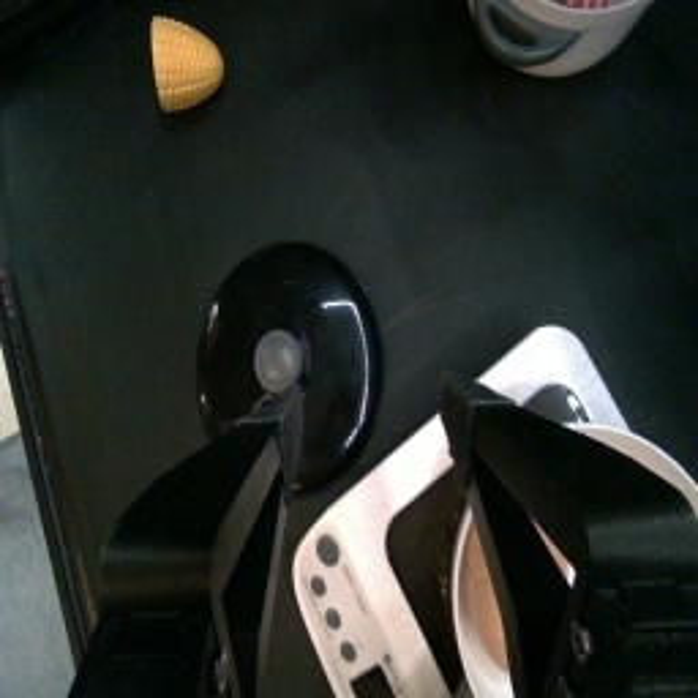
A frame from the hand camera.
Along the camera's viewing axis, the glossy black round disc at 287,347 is 237 mm out.
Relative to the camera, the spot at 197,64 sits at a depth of 267 mm.
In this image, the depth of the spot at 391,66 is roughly 271 mm.
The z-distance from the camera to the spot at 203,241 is 275 mm.
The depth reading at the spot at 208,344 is 260 mm.
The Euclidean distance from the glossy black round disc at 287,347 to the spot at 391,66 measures 151 mm.
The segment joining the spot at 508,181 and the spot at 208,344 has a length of 194 mm.
